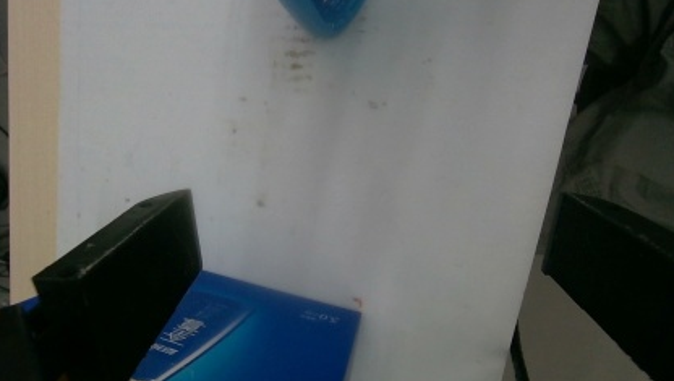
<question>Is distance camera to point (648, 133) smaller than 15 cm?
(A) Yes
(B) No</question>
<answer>B</answer>
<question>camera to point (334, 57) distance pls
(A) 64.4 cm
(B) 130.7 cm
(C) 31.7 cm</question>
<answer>C</answer>
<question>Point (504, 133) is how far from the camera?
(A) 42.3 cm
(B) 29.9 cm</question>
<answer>B</answer>
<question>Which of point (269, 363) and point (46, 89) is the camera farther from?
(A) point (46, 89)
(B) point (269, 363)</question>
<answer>A</answer>
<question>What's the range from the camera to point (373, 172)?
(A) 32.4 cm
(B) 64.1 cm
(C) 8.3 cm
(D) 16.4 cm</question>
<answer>A</answer>
